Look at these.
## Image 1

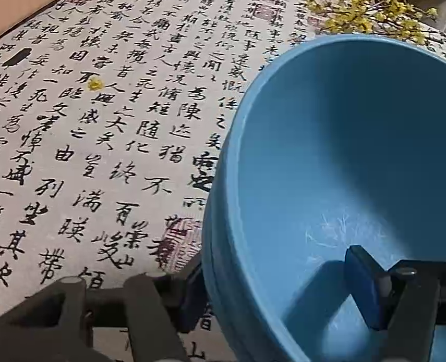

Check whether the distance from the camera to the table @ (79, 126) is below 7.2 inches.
no
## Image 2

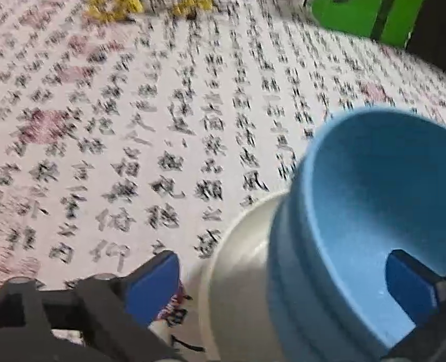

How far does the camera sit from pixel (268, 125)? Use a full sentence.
Pixel (268, 125) appears at a camera distance of 15.9 inches.
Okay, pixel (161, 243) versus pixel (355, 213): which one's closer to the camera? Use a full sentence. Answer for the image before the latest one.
Of pixel (355, 213) and pixel (161, 243), the one nearer the lens is pixel (355, 213).
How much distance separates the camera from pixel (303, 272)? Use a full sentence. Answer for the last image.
The z-distance from the camera to pixel (303, 272) is 5.0 inches.
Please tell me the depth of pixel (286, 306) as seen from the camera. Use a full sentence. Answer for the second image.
Pixel (286, 306) lies at roughly 5.5 inches from the camera.
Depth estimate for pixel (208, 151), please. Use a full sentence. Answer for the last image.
The picture puts pixel (208, 151) at a depth of 14.1 inches.
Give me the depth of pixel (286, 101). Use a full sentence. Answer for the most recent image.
Pixel (286, 101) appears at a camera distance of 17.5 inches.
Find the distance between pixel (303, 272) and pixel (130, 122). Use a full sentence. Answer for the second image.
The distance separating pixel (303, 272) and pixel (130, 122) is roughly 11.1 inches.
